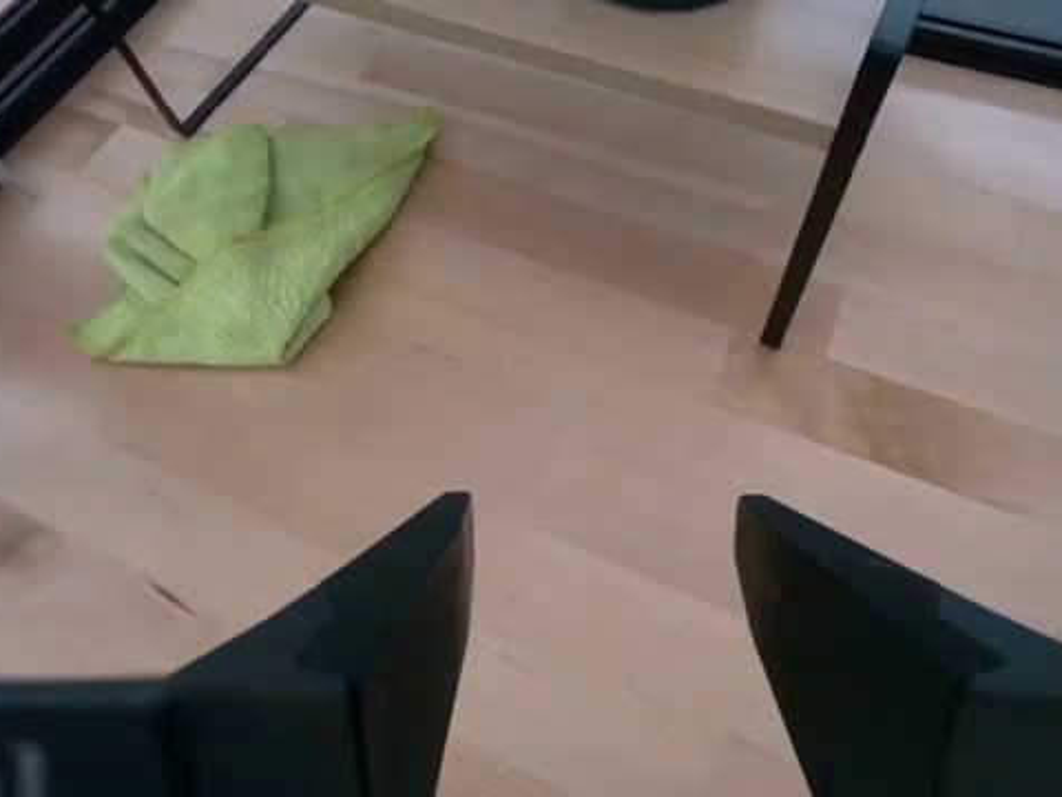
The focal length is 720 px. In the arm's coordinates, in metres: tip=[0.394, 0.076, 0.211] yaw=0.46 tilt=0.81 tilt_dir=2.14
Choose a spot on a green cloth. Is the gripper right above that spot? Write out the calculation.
Green cloth: at (264, 206)
Going straight down, the gripper lands at: (635, 664)
Error right in the picture ~ -0.205 m
Error up in the picture ~ 0.252 m
Picture right, in the arm's axes = (cos(yaw), sin(yaw)) = (cos(0.46), sin(0.46)) = (0.896, 0.444)
Picture up, in the arm's axes = (-sin(yaw), cos(yaw)) = (-0.444, 0.896)
Move = error right * picture right + error up * picture up = -0.205 * (0.896, 0.444) + 0.252 * (-0.444, 0.896) = (-0.296, 0.135) m
Goal = tip + move = (0.394, 0.076) + (-0.296, 0.135) = (0.098, 0.211) m
Length of the move = sqrt((-0.296)**2 + 0.135**2) = 0.325 m
Lined up (within 0.02 m)? 0.325 >= 0.02, so no
